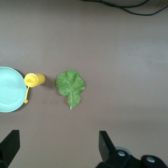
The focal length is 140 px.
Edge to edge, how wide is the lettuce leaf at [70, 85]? Somewhere near 11 centimeters.
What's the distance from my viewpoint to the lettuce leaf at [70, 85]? Somewhere near 58 centimeters.
